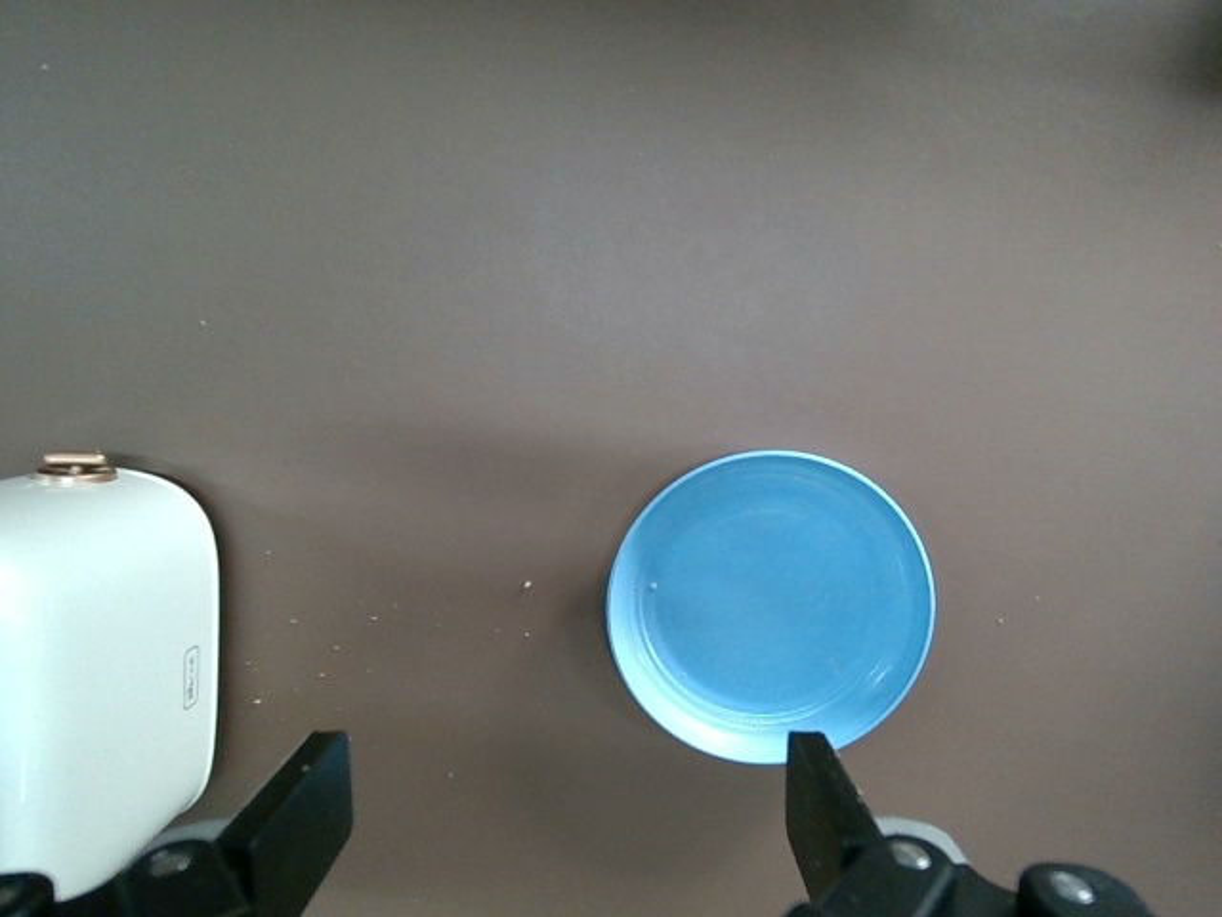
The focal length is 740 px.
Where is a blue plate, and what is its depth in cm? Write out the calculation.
Pixel: (770, 597)
Edges: (611, 645), (929, 565)
Size in the image = sqrt((929 - 611)**2 + (645 - 565)**2) = 328 px
Actual size ~ 19.8 cm
Depth = focal length * actual size / size in the image = 740 * 19.8 / 328 = 44.7 cm
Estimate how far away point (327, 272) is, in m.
0.450
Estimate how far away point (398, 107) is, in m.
0.436
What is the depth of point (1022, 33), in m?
0.425
